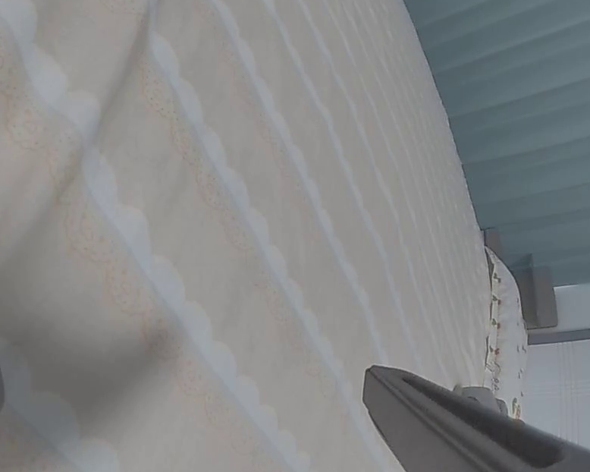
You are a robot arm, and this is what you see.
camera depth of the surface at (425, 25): 52.9 inches
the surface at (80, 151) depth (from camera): 5.3 inches
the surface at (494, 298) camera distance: 53.1 inches
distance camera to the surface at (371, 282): 15.5 inches
